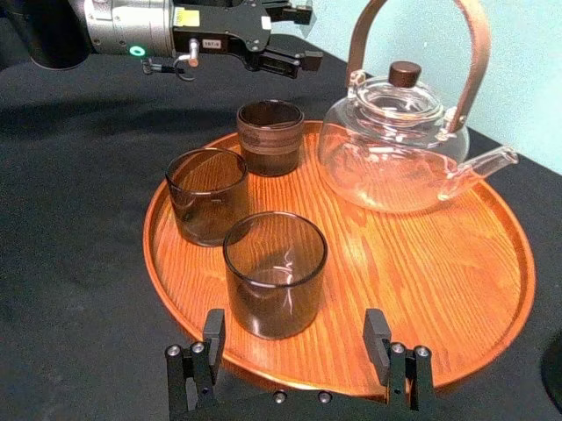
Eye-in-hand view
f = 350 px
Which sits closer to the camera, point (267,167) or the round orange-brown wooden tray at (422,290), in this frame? That would be the round orange-brown wooden tray at (422,290).
